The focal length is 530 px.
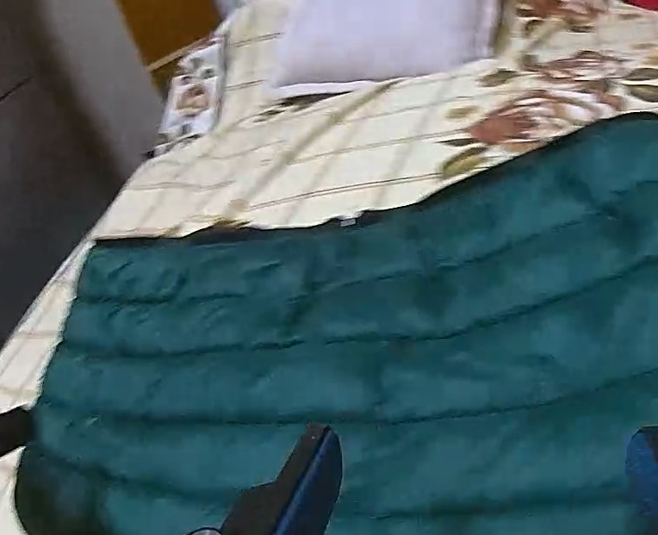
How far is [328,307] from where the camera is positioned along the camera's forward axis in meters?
0.271

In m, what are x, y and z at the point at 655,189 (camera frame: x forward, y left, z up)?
(0.199, -0.140, 0.037)

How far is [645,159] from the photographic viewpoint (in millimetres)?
210

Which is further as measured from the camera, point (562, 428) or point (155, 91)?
point (155, 91)

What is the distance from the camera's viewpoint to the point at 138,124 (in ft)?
5.638

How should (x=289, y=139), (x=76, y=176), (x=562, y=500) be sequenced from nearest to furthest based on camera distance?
(x=562, y=500) → (x=289, y=139) → (x=76, y=176)

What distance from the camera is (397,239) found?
284 mm

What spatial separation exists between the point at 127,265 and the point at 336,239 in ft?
0.539

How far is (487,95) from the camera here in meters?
0.642

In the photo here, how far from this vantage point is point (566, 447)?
0.158m

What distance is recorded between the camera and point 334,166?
0.642 metres

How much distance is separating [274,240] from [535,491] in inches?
8.99

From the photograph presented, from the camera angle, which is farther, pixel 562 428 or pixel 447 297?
pixel 447 297

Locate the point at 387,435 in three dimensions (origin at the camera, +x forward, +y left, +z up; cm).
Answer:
(20.4, -2.2, -6.7)

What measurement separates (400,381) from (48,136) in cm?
153.9

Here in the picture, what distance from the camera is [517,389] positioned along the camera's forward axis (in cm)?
18.9

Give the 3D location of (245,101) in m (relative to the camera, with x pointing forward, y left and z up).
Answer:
(1.072, 0.189, 0.343)

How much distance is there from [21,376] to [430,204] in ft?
1.975

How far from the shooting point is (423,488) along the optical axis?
182mm

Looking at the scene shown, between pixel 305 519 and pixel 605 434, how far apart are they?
114mm

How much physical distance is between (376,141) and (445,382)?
19.15 inches

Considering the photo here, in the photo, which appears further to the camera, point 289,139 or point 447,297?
point 289,139

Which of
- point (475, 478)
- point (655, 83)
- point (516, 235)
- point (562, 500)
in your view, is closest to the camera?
point (562, 500)
